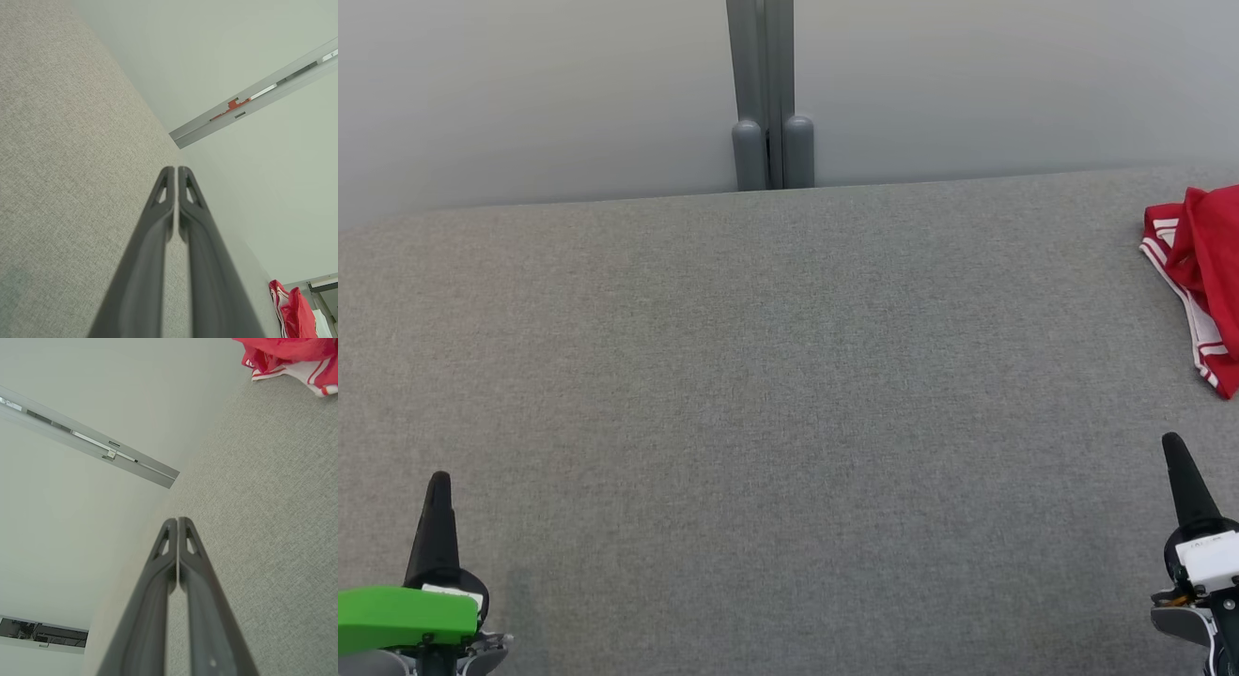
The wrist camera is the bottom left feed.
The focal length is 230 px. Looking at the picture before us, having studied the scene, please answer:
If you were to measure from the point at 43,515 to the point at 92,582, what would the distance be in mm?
403

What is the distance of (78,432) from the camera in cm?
69.9

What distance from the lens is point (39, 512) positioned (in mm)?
838

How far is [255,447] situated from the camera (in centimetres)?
25.5

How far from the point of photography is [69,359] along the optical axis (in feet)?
1.95

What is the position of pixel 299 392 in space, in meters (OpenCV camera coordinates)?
(0.129, -0.113, 0.225)

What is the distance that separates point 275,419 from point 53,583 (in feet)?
3.64

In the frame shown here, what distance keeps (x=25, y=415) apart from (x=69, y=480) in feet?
0.75

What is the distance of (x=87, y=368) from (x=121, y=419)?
15.5 cm

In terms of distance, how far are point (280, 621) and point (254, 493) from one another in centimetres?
11.6

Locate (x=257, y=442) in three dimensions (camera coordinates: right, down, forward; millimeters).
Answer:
(98, -70, 254)

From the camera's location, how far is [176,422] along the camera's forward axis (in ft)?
2.34

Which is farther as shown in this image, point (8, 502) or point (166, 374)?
point (8, 502)

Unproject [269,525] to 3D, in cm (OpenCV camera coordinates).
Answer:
(8.7, 1.6, 20.0)

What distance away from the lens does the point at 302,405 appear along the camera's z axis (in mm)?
216

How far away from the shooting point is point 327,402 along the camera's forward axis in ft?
0.63

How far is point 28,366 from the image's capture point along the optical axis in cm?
59.4

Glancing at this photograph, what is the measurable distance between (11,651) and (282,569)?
122.5 centimetres

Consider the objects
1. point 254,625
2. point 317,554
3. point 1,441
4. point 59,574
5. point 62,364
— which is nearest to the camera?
point 317,554

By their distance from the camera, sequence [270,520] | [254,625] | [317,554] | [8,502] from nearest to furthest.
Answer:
[317,554] < [254,625] < [270,520] < [8,502]

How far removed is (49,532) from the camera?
886 millimetres

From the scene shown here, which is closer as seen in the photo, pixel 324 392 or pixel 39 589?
pixel 324 392

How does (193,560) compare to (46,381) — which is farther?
(46,381)
